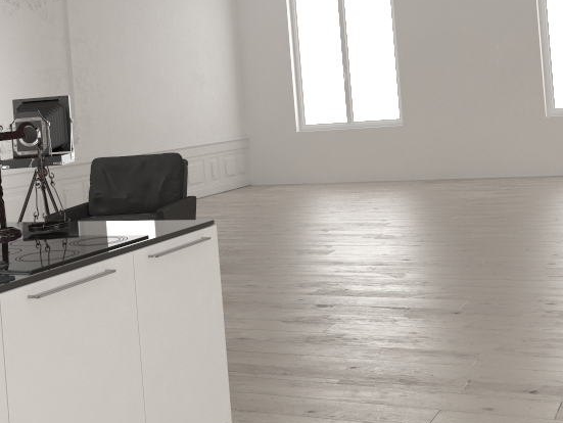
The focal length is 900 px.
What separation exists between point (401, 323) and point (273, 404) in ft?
4.76

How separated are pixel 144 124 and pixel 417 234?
4.85 m

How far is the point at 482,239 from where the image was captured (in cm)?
798

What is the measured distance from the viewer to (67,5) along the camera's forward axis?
34.2ft

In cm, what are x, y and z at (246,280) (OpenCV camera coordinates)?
(-26, 51, 690)

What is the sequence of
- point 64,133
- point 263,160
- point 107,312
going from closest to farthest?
1. point 107,312
2. point 64,133
3. point 263,160

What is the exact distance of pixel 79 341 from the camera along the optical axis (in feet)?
8.89

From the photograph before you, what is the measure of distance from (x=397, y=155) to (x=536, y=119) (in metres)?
2.09

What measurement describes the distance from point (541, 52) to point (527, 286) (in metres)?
7.47

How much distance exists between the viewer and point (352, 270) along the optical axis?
7013mm

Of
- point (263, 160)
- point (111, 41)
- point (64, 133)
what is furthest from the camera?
point (263, 160)

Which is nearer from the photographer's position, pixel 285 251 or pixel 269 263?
pixel 269 263

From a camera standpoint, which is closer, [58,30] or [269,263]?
[269,263]

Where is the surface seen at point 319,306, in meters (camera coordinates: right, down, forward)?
(0.24, 0.59, 5.90)

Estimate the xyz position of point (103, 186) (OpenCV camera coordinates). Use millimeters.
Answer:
(-1495, -208, 7554)

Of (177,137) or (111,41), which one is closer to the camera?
(111,41)

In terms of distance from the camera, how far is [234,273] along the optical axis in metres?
7.22

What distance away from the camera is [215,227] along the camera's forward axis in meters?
3.47

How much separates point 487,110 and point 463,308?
801cm

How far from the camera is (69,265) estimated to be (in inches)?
106

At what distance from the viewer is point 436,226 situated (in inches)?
352

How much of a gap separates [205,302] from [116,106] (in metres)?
8.38

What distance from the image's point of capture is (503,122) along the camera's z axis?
13045 millimetres
